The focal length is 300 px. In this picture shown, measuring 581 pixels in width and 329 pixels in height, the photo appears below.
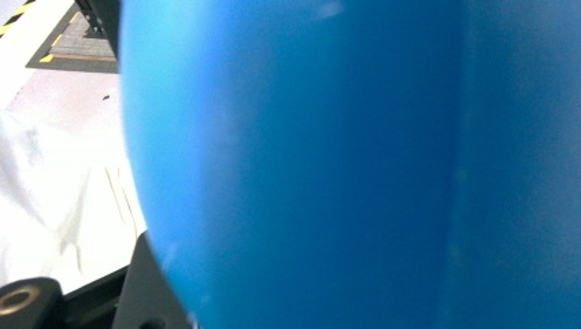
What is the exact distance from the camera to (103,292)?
0.068 metres
